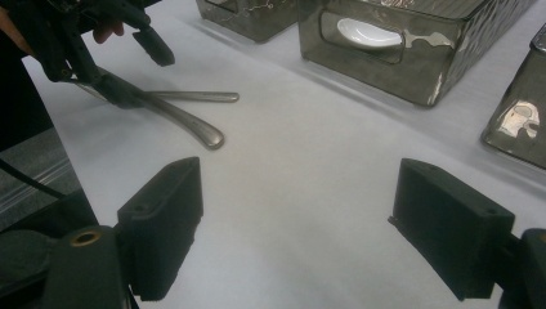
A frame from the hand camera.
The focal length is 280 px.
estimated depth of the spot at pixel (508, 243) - 6.6 cm.
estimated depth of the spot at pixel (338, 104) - 25.6 cm.
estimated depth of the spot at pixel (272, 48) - 33.6 cm.
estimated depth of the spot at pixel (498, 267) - 6.6 cm.
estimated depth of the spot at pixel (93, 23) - 25.5 cm.
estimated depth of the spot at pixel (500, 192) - 18.1 cm.
